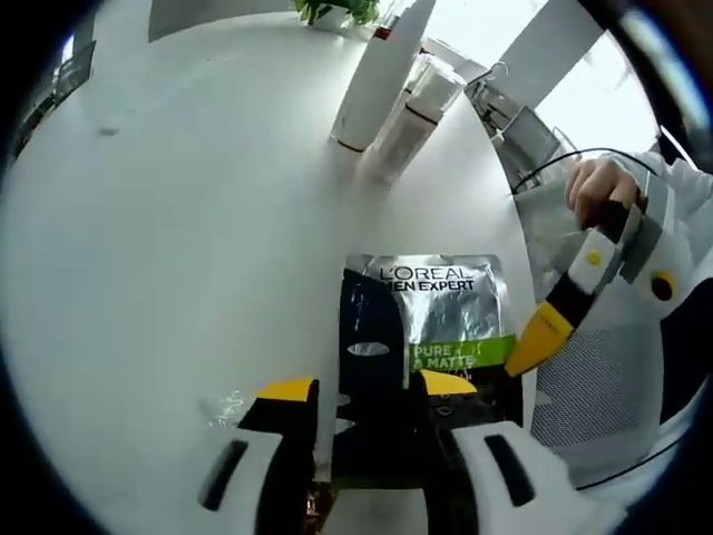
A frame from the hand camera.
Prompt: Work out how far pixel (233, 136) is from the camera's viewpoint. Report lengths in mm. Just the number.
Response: 172

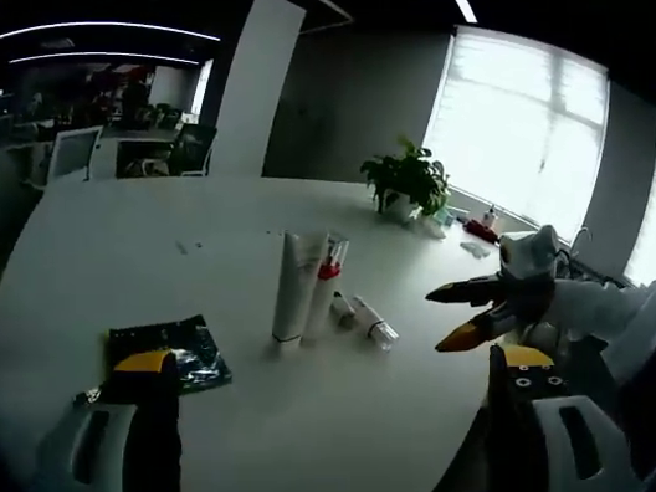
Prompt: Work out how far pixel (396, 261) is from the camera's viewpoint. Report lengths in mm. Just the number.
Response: 719

